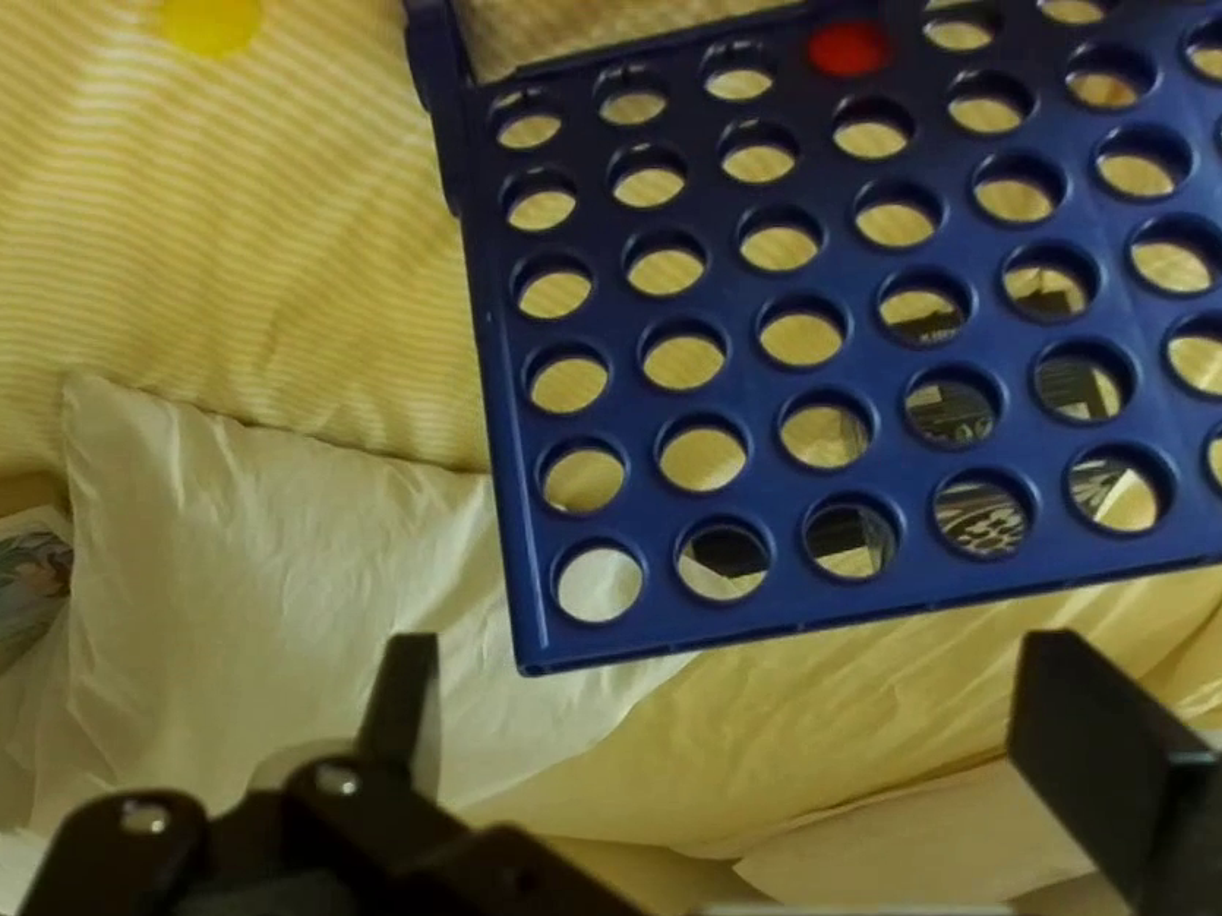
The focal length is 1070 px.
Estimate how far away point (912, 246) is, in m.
0.310
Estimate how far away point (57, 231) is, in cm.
44.1
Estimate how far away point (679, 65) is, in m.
0.341
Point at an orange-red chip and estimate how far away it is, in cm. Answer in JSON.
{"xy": [851, 47], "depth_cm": 33.4}
